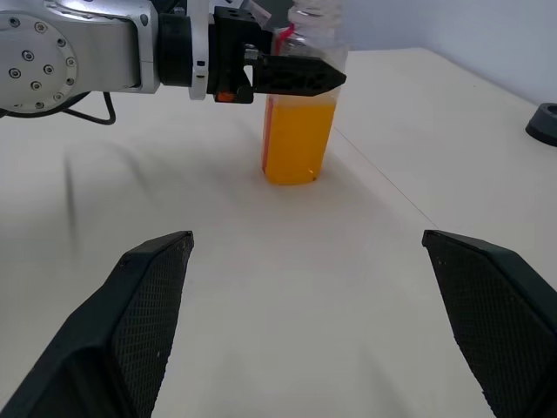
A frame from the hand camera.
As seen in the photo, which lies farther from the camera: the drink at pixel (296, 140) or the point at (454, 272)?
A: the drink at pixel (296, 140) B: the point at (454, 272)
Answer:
A
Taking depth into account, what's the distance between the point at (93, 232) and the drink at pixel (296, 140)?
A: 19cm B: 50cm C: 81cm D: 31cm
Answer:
A
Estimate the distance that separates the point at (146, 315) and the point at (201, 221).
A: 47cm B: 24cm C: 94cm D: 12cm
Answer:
B
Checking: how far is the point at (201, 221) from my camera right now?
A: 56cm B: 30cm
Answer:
B
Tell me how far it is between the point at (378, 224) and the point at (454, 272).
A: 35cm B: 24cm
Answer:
B
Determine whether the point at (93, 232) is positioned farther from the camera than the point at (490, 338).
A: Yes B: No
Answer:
A
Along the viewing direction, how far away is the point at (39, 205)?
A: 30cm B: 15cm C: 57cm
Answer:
A
